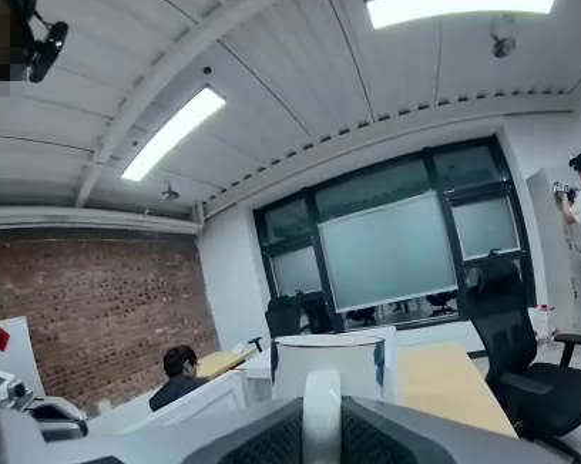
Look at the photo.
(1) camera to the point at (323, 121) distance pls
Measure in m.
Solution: Close to 2.45 m.
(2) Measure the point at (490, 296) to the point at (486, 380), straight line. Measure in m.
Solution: Looks like 0.48 m.
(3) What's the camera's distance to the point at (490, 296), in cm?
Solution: 85 cm.
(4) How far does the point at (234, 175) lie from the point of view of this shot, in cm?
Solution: 318 cm from the camera.
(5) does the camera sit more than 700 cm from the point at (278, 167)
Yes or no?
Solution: No
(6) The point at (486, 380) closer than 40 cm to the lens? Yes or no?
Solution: No
